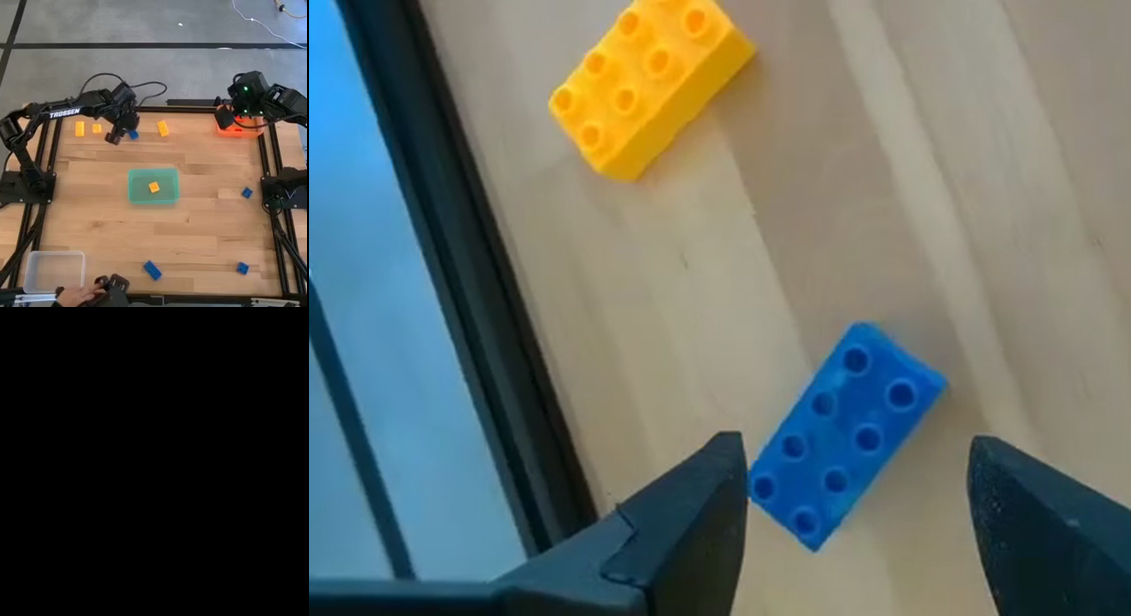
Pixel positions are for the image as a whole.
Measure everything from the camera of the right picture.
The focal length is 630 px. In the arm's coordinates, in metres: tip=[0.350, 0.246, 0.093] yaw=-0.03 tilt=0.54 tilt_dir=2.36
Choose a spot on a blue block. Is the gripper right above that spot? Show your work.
Blue block: pixel (847, 435)
Spot straight below the gripper: (958, 419)
Error right in the image ≈ -0.028 m
Error up in the image ≈ -0.004 m
Image right, in the arm's axes = (cos(yaw), sin(yaw)) = (cos(-0.03), sin(-0.03)) = (1.000, -0.030)
Image up, in the arm's axes = (-sin(yaw), cos(yaw)) = (0.030, 1.000)
Move = error right · image right + error up · image up = -0.028 · (1.000, -0.030) + (-0.004) · (0.030, 1.000) = (-0.028, -0.003) m
New position = tip + move = (0.350, 0.246) + (-0.028, -0.003) = (0.322, 0.243) m
Distance to move = √((-0.028)² + (-0.003)²) = 0.028 m
Lined up (within 0.02 m)? 0.028 ≥ 0.02, so no
